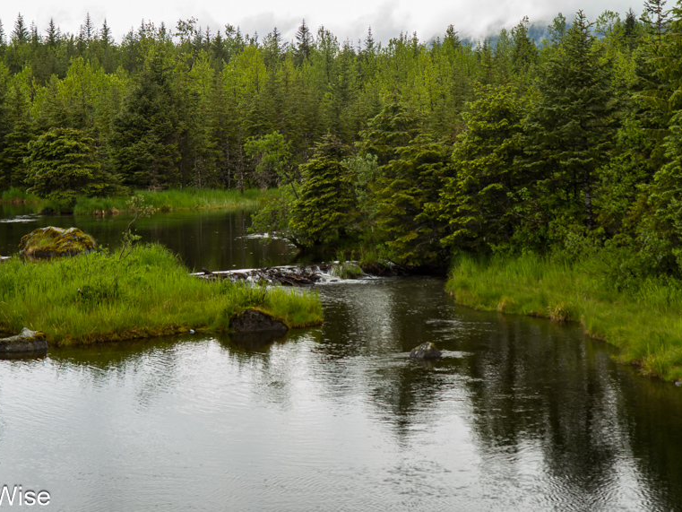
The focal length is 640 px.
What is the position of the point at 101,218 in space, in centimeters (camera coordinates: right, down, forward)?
(-2308, -363, 6101)

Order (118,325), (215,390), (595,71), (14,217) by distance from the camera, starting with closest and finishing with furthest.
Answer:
(215,390) < (118,325) < (595,71) < (14,217)

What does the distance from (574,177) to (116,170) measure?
63.4 metres

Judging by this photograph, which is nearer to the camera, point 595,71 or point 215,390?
point 215,390

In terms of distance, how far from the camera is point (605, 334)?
61.4ft

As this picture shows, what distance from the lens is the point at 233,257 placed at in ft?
120

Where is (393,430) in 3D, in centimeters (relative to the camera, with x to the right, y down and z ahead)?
(101, 333, 1215)

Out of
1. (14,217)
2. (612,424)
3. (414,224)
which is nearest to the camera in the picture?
(612,424)

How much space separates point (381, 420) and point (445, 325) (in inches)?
341

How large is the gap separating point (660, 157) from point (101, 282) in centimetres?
1915

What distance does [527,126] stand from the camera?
26.3m

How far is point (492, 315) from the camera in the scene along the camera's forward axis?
74.2 ft

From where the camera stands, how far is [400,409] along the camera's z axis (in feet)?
43.6

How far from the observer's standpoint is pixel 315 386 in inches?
591

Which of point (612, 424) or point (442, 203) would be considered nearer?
point (612, 424)

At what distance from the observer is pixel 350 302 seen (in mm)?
24995

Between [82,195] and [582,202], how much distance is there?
5648 centimetres

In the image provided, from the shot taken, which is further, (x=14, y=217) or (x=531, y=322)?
(x=14, y=217)

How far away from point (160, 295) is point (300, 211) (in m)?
16.3

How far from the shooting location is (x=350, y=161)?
3486cm

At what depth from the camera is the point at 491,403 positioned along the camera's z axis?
532 inches

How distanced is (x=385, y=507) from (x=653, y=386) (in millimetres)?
8427

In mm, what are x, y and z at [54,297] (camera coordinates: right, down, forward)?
(-8860, 1274, 19519)
